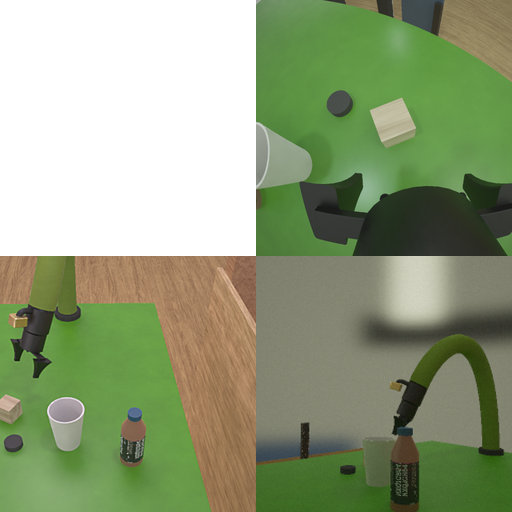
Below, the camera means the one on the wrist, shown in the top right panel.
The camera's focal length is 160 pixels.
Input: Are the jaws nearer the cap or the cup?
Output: the cup
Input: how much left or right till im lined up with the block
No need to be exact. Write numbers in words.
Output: twenty millimetres left
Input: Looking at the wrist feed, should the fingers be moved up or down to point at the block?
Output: up
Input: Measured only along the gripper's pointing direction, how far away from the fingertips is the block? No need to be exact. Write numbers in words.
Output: seventy-seven millimetres
